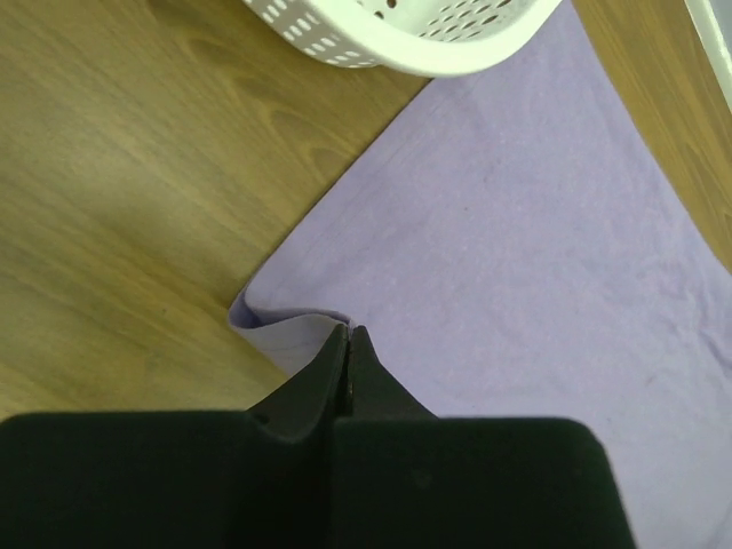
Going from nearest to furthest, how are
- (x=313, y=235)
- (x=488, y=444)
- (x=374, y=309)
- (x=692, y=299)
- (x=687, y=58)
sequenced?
(x=488, y=444), (x=313, y=235), (x=374, y=309), (x=687, y=58), (x=692, y=299)

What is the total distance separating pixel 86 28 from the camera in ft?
0.59

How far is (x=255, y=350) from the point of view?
22.7cm

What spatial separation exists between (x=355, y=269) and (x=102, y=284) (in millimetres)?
121

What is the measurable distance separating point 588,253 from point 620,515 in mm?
343

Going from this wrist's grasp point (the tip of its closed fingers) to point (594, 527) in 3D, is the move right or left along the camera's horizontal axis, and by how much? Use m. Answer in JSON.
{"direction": "right", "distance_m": 0.021}

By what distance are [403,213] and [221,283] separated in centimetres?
10.8

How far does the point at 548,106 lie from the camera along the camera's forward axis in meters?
0.30

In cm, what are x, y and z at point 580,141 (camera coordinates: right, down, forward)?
(15.2, -10.0, 32.0)

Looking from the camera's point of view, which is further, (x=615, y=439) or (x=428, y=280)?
(x=615, y=439)

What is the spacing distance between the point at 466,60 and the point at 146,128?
136mm

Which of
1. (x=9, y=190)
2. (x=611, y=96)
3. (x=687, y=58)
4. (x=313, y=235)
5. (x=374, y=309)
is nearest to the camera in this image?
(x=9, y=190)

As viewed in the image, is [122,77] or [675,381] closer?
[122,77]

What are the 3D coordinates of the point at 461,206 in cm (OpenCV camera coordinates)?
(5.7, -4.5, 27.6)

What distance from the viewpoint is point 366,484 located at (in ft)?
0.10

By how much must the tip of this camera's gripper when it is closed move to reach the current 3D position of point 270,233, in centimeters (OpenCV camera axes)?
(-4.3, -4.2, 7.5)

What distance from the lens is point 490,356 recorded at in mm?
303

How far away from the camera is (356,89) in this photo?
23.6 cm

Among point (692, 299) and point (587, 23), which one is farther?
point (692, 299)

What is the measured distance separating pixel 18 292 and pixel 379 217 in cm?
16.9

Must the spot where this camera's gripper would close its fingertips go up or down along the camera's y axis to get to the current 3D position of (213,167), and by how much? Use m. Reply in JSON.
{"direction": "up", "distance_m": 0.071}

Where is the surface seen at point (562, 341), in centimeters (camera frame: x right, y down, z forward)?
(14.5, 4.6, 33.5)

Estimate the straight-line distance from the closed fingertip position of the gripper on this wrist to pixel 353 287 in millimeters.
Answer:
100

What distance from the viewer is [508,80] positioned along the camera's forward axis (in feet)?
0.93

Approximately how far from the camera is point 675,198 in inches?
15.07

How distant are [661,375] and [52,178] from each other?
47.3cm

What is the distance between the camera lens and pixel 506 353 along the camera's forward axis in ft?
1.01
